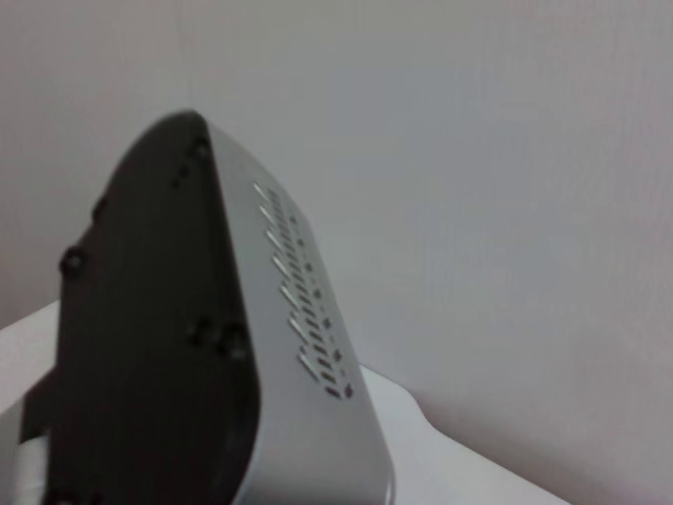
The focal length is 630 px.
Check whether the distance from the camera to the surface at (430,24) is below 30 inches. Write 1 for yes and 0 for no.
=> 1
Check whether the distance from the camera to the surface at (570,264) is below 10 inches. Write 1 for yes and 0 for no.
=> 0
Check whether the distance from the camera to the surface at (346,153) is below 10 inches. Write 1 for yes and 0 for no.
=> 0
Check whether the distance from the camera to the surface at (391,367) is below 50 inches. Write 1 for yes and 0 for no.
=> 1
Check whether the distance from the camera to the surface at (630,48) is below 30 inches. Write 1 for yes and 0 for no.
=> 1
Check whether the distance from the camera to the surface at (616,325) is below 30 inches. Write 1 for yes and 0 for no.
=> 1
